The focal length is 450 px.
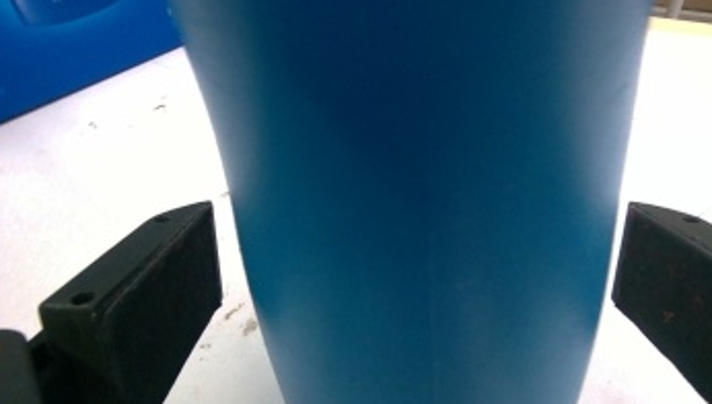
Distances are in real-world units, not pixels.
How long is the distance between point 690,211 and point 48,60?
14.99 inches

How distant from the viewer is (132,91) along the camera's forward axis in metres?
0.320

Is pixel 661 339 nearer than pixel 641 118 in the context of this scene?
Yes

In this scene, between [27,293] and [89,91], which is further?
[89,91]

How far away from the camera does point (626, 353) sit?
13.2 centimetres

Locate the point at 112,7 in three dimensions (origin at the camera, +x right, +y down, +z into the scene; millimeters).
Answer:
(-175, -141, 326)

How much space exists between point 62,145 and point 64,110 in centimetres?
5.1

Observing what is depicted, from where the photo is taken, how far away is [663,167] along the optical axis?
0.192 m

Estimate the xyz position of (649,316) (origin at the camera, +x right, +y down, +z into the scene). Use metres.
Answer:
(0.056, 0.022, 0.084)

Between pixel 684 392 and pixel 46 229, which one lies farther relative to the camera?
pixel 46 229

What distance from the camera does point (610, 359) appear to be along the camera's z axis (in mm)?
132

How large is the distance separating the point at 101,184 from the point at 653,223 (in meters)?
0.242

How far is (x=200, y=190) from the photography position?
0.221 metres

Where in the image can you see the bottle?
(422, 186)

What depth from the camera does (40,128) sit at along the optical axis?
11.51 inches

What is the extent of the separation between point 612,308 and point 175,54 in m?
0.357

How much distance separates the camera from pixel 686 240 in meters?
0.073

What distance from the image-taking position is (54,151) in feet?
0.881
